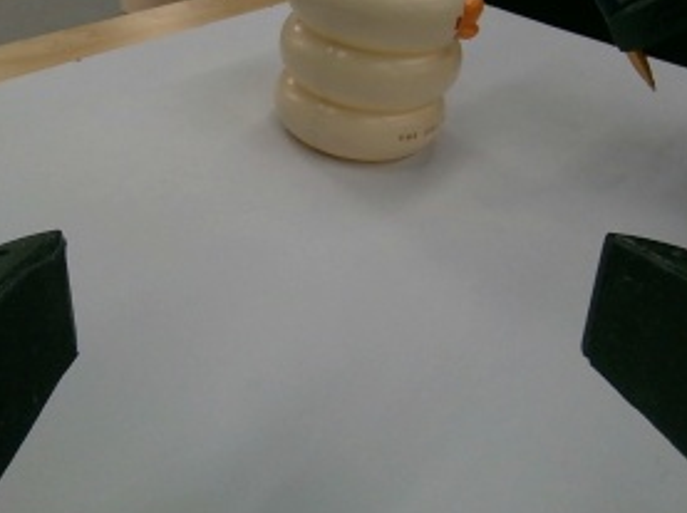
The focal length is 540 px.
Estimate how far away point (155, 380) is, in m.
0.196
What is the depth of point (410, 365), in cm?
21.0
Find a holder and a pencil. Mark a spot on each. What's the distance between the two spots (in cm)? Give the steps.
Holder: at (373, 50), depth ≈ 26.5 cm
Pencil: at (643, 73), depth ≈ 29.9 cm
Offset in the image plane ≈ 15.8 cm
Depth offset = 29.9 - 26.5 = 3.4 cm
Total distance = sqrt(offset in the image plane^2 + depth offset^2) = sqrt(15.8^2 + 3.4^2) = 16.2 cm
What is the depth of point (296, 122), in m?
0.308
